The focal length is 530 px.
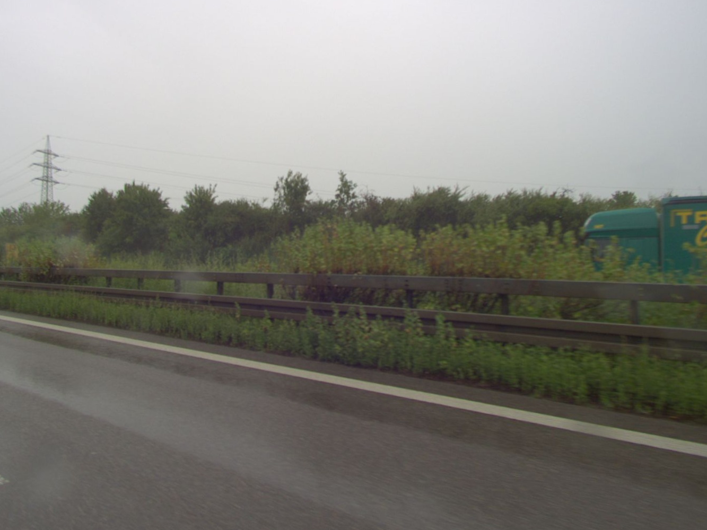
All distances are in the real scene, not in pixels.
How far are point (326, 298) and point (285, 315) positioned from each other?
1411mm

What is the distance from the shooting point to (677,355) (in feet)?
17.7

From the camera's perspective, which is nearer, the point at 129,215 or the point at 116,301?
the point at 116,301

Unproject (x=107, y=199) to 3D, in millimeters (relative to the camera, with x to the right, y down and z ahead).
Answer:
(-30193, -7862, 61749)

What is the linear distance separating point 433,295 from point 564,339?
173 cm

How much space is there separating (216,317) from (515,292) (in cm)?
499

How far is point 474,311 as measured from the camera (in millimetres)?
6583

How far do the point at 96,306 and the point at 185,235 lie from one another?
1460 inches

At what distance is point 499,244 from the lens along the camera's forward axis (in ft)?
22.3

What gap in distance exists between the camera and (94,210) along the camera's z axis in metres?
60.2

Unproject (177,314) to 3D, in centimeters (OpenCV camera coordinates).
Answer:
(-329, 89, 963)

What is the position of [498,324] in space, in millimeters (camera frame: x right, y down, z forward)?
(1674, 673, 6482)

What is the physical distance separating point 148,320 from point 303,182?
35.0m

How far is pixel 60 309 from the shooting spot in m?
12.1

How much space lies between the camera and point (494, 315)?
6500mm

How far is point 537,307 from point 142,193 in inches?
2191

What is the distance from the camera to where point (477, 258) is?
719 cm

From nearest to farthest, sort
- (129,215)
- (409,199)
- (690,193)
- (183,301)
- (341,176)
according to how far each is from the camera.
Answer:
1. (183,301)
2. (690,193)
3. (409,199)
4. (341,176)
5. (129,215)

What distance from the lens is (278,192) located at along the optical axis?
44.2m

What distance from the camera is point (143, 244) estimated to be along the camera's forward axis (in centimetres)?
5488

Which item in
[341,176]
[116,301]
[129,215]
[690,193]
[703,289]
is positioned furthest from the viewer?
[129,215]

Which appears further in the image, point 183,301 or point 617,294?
point 183,301

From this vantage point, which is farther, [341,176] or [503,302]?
[341,176]
